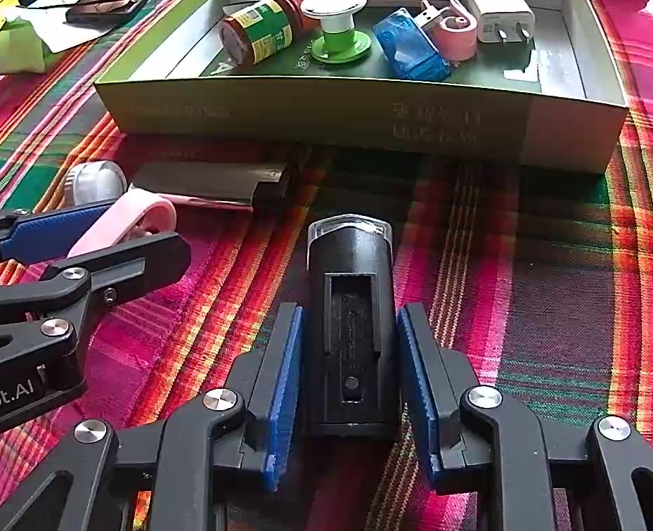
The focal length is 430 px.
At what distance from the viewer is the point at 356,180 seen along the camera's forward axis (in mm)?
166

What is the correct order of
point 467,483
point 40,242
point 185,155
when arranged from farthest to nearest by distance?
1. point 185,155
2. point 40,242
3. point 467,483

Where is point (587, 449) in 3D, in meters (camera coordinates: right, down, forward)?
(0.049, 0.037, 0.066)

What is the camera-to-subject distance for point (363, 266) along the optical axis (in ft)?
0.394

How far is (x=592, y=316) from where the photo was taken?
0.119 meters

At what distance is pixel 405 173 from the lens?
0.537ft

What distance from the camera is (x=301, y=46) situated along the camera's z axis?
22.5cm

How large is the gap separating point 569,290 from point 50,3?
481mm

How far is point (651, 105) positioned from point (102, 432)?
247 mm

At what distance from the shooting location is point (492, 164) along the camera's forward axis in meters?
0.157

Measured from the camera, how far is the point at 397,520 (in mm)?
102

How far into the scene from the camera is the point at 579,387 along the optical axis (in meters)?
0.109

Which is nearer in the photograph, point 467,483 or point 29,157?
point 467,483

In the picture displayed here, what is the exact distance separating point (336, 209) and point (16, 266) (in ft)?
0.539

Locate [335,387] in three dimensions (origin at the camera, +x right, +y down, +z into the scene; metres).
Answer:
(0.002, 0.032, 0.109)

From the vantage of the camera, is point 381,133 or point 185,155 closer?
point 381,133

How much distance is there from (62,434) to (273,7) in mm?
225

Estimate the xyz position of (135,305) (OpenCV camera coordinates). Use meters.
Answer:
(-0.073, 0.017, 0.155)

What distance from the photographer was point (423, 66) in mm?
172

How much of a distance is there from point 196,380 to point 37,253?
3.15 inches

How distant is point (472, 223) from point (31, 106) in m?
0.340

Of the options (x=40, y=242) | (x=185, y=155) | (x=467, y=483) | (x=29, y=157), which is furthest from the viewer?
(x=29, y=157)
